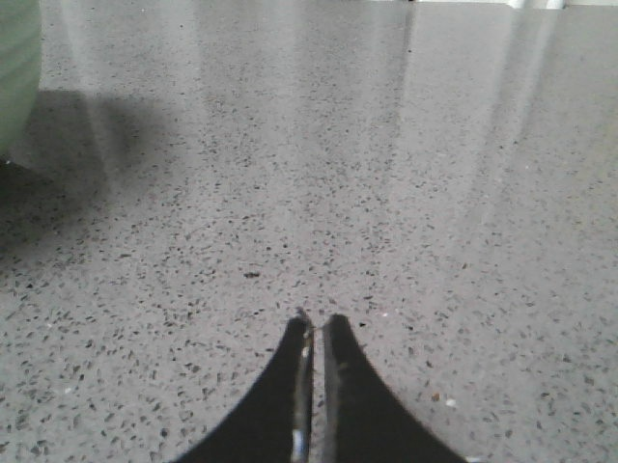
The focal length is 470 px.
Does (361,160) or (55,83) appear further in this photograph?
(55,83)

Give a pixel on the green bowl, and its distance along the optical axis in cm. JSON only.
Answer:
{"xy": [17, 68], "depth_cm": 19.4}

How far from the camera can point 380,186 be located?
0.814 ft

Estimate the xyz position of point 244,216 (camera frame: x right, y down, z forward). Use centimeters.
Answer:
(-3.2, -0.2, 22.4)

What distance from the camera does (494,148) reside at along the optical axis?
287mm

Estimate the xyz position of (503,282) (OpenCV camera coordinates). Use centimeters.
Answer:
(7.7, 2.5, 19.2)

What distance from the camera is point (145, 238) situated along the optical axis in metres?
0.208

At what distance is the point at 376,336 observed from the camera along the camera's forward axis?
0.168m

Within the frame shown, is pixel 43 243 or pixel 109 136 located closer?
pixel 43 243

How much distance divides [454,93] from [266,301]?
0.250 meters

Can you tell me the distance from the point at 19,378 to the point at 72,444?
33mm

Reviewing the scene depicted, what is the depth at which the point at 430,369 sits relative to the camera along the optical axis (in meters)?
0.157

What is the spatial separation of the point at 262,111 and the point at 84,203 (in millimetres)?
136

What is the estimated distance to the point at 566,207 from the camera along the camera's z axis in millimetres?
237

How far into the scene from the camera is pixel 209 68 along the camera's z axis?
0.386 m

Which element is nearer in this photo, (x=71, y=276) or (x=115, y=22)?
(x=71, y=276)

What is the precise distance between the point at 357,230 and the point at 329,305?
0.049 meters

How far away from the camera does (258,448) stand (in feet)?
0.215
